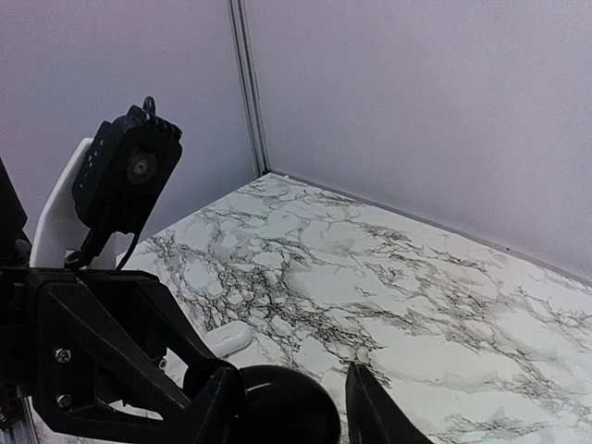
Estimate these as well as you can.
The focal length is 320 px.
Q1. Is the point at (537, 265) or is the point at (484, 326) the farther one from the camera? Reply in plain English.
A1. Ranking the point at (537, 265) and the point at (484, 326) by depth, the farther comes out as the point at (537, 265).

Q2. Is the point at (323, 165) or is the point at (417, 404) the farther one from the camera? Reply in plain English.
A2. Ranking the point at (323, 165) and the point at (417, 404) by depth, the farther comes out as the point at (323, 165).

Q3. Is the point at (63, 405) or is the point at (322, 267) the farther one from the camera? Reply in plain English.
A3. Ranking the point at (63, 405) and the point at (322, 267) by depth, the farther comes out as the point at (322, 267).

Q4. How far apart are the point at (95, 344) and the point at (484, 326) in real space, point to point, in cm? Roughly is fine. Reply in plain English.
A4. The distance separating the point at (95, 344) and the point at (484, 326) is roughly 43 cm.

